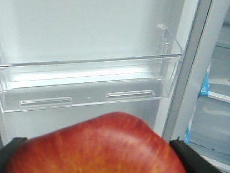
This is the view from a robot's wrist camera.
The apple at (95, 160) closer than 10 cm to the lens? yes
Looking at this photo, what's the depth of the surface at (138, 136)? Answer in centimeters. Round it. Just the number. 9
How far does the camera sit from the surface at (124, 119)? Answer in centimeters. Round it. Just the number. 10
